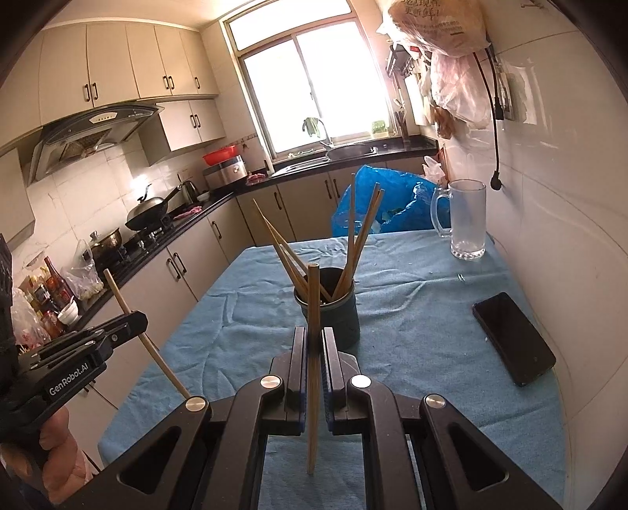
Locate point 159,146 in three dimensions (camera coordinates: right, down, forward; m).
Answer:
(-1.109, -0.925, 1.343)

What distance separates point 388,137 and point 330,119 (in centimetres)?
52.3

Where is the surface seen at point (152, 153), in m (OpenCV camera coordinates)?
(-1.200, -0.902, 1.389)

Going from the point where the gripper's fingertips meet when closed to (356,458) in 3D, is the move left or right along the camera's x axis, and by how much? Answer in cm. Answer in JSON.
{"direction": "right", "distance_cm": 5.0}

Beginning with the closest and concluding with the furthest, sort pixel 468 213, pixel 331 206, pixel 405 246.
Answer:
1. pixel 468 213
2. pixel 405 246
3. pixel 331 206

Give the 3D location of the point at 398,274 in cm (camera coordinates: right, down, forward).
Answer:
(17.4, 0.6, 45.0)

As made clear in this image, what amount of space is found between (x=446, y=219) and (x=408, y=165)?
31.84 inches

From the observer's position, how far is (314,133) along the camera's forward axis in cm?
162.1

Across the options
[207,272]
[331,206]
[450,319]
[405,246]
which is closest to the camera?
[450,319]

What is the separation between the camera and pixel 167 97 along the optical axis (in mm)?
1168

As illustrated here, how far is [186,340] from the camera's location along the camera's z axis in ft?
1.475

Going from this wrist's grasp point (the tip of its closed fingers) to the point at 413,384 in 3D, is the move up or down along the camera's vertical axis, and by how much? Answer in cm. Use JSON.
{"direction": "down", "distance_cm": 10.6}

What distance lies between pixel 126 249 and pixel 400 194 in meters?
1.585

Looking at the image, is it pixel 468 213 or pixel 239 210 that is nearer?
pixel 468 213

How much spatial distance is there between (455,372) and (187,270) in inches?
52.37

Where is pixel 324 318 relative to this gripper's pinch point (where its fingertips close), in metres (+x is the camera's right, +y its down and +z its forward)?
(0.018, 0.023, 0.172)

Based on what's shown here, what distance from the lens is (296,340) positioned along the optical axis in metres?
0.108

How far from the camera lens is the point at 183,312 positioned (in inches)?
46.41

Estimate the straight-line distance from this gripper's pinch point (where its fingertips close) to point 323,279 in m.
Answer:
0.224

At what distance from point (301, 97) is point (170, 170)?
1.290 metres

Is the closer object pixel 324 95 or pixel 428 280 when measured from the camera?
pixel 428 280

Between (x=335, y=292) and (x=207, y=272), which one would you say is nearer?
(x=335, y=292)

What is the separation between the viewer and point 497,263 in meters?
0.379

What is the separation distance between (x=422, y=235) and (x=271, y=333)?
1.385ft

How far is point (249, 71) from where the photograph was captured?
1.604 meters

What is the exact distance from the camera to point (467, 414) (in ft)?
0.648

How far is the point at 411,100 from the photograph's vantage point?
125.4cm
